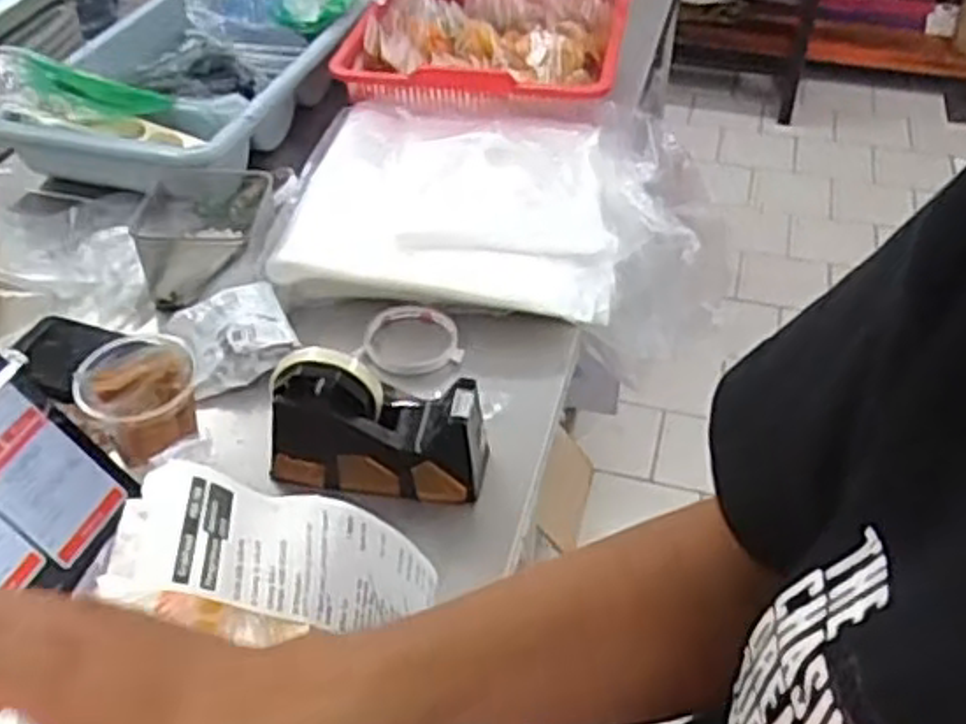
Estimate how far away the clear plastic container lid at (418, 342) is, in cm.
87.9
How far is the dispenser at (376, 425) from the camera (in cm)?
74.0
